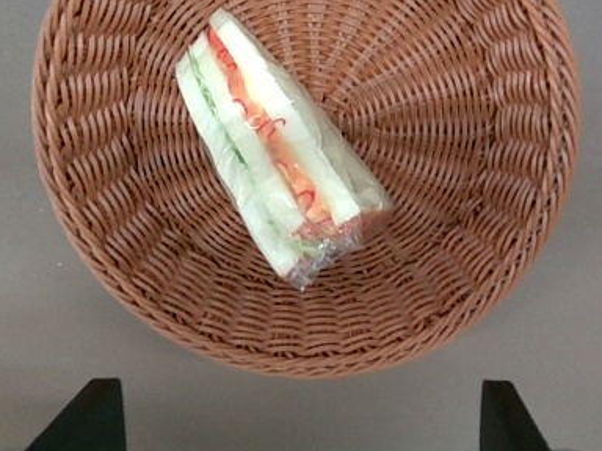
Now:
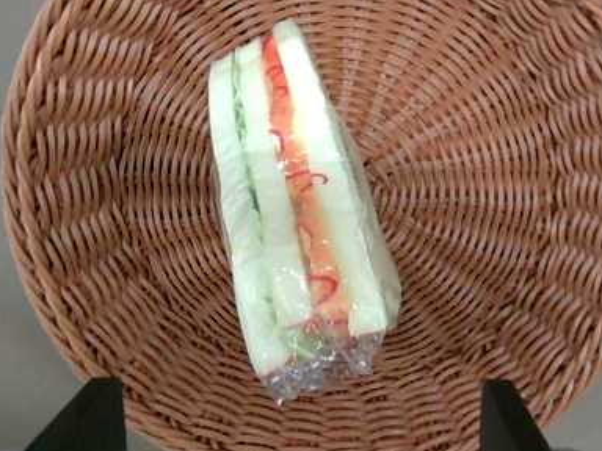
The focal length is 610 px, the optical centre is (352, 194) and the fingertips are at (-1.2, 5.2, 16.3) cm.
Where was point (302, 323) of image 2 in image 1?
[298, 229]
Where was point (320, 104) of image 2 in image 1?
[263, 66]
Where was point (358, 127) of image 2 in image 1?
[306, 72]
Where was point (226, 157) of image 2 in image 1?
[209, 132]
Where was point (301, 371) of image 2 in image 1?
[312, 265]
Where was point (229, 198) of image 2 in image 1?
[220, 161]
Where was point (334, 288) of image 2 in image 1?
[313, 197]
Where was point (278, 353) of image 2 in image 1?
[289, 257]
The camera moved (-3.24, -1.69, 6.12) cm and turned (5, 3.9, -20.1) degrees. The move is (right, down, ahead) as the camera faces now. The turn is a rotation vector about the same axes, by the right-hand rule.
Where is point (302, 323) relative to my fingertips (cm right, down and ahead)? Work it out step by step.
Match in image 1: (298, 229)
Lens distortion: small
With the camera's turn undone = (298, 229) rotated by (-5, -3.9, 20.1) degrees = (238, 254)
Parallax in y = 254 - 323 = -69 px
Pixels from centre = 254 - 194 = 60 px
Depth = (focal length * move down - pixels from centre * move ahead) / parallax = (610 * (-1.69) - 60 * 6.12) / (-69) = (-1030.9 - 367.2) / (-69) = -1398.1 / (-69) = 20.3 cm
Right of the camera = (x - centre x) * depth / focal length = (302 - 352) * 20.3 / 610 = -1.7 cm
Down from the camera = (y - centre y) * depth / focal length = (323 - 194) * 20.3 / 610 = 4.3 cm
From the fingertips = (right, down, depth) - fingertips = (-1.7, 4.3, 20.3) - (-1.2, 5.2, 16.3) = (-0.5, -0.9, 4.0) cm
Is that point where the fingertips would close? no
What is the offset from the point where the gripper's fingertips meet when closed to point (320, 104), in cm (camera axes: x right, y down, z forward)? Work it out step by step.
Match in image 1: (263, 66)
Lens distortion: small
With the camera's turn undone = (263, 66) rotated by (-5, -3.9, 20.1) degrees = (263, 89)
Parallax in x = 263 - 320 = -57 px
Pixels from centre = 263 - 352 = -89 px
Depth = (focal length * move right - pixels from centre * move ahead) / parallax = (610 * (-3.24) - (-89) * 6.12) / (-57) = (-1976.4 - (-544.68)) / (-57) = -1431.72 / (-57) = 25.1 cm
Right of the camera = (x - centre x) * depth / focal length = (320 - 352) * 25.1 / 610 = -1.3 cm
Down from the camera = (y - centre y) * depth / focal length = (104 - 194) * 25.1 / 610 = -3.7 cm
From the fingertips = (right, down, depth) - fingertips = (-1.3, -3.7, 25.1) - (-1.2, 5.2, 16.3) = (-0.1, -8.9, 8.8) cm
Is that point where the fingertips would close? no
